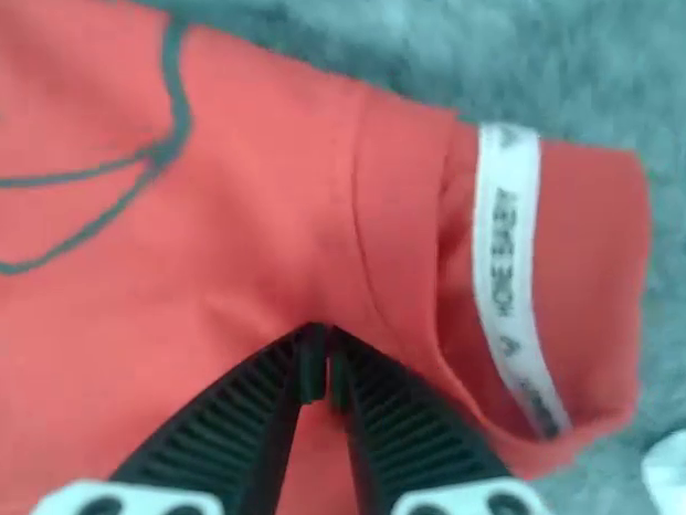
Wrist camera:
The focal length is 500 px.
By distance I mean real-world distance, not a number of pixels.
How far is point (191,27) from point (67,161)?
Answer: 0.039 m
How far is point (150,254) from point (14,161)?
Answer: 0.033 m
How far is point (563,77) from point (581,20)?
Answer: 0.011 m
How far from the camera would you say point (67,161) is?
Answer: 0.108 m
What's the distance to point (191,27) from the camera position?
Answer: 0.103 m
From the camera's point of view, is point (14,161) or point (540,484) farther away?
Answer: Point (540,484)
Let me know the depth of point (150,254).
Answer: 0.117 m
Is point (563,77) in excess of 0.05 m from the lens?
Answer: Yes
